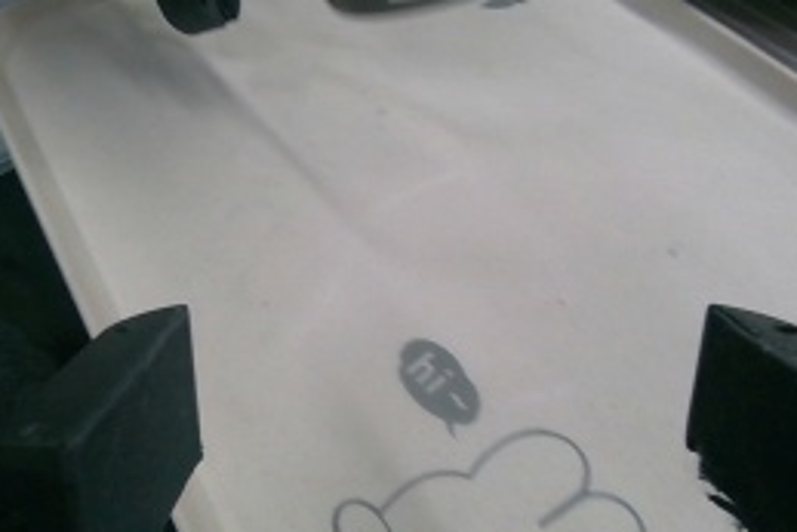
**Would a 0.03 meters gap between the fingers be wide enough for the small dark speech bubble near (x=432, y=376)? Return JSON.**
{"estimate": true}

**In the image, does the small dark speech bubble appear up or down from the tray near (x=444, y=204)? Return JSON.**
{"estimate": "down"}

